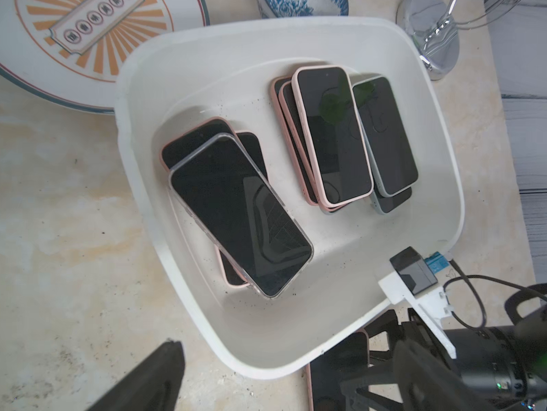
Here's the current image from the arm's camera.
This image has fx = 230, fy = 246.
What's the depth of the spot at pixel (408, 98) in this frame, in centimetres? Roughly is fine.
Roughly 31 cm
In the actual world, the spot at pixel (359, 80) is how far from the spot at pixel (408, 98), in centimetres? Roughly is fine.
Roughly 7 cm
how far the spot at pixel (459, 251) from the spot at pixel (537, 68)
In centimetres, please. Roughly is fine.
Roughly 43 cm
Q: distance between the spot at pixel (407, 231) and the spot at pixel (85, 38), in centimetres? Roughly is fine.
Roughly 42 cm
